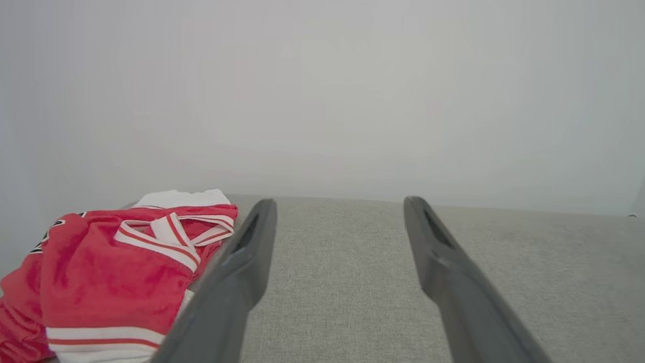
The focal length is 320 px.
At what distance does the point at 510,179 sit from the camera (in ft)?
2.158

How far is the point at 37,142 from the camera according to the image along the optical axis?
619 mm

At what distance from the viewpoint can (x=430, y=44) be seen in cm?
53.5

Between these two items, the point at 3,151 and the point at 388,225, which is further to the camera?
the point at 3,151

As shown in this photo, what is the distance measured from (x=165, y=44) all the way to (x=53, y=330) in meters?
0.460

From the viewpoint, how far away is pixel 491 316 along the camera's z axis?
2.41 inches

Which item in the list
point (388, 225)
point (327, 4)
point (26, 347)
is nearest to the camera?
point (26, 347)

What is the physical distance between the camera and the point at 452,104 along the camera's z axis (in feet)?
1.923

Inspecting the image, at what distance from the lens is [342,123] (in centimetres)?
59.9

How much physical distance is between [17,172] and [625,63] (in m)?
1.230

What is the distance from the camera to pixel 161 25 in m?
0.518

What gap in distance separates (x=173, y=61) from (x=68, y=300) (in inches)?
16.91

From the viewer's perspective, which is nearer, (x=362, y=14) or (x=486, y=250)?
(x=486, y=250)

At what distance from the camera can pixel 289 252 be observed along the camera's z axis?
36.0cm

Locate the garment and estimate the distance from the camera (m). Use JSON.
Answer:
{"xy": [104, 279], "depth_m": 0.255}

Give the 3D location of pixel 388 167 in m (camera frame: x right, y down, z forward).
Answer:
(0.134, -0.029, 0.641)

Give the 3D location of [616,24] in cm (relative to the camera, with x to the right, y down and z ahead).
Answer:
(54.7, -29.2, 51.7)

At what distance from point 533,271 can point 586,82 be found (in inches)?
19.41
